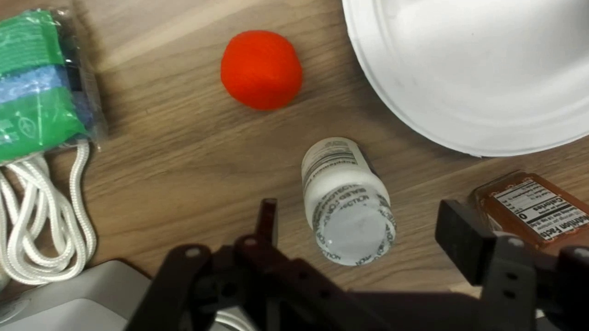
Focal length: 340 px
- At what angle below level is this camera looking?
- 67 deg.
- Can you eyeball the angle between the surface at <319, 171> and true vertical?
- 2 deg.
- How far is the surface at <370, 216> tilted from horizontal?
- 3 deg.
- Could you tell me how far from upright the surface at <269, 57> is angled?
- 55 deg.
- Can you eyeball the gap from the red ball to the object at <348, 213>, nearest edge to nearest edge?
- 37 mm.
